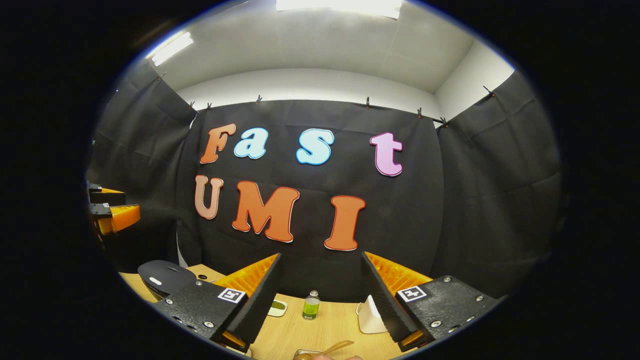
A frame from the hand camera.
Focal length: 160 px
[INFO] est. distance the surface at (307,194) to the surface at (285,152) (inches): 11.6
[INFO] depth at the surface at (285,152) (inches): 33.5
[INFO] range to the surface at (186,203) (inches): 30.1
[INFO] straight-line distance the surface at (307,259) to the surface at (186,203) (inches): 34.4
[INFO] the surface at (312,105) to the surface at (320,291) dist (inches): 50.2
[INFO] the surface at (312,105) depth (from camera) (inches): 37.6
